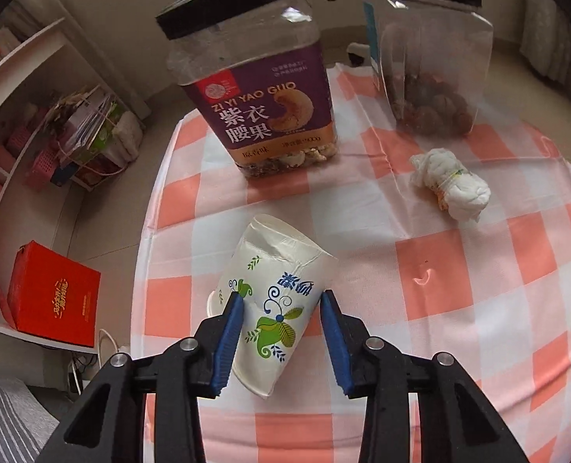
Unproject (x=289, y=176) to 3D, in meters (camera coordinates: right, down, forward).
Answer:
(0.003, -0.049, 0.210)

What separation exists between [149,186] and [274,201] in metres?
0.695

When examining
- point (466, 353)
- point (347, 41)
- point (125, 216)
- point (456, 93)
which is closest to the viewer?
point (466, 353)

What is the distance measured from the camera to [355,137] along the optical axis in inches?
8.18

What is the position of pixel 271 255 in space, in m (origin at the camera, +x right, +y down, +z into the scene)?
(-0.006, 0.012, 0.115)

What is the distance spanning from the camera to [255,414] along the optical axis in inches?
5.35

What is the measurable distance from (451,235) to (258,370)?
0.516 feet

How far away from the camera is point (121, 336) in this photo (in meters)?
0.506

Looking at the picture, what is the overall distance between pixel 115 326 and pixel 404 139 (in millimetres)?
771

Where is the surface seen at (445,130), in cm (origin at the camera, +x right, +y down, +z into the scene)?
(15.3, -9.8, 17.9)

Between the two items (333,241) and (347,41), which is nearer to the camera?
(333,241)

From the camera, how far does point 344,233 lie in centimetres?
17.5

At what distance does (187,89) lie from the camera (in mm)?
124

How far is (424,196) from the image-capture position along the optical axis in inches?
6.41

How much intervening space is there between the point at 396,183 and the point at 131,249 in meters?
0.722

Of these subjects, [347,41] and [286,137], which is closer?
[286,137]

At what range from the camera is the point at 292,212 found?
0.639ft

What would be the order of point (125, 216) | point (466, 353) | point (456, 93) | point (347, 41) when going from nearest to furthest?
point (466, 353), point (456, 93), point (125, 216), point (347, 41)

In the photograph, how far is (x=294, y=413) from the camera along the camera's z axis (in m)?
0.131

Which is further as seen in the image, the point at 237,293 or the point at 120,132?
the point at 120,132

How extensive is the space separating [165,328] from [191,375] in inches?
5.84

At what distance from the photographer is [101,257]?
663 mm

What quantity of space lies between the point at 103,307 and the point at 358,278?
0.768 metres
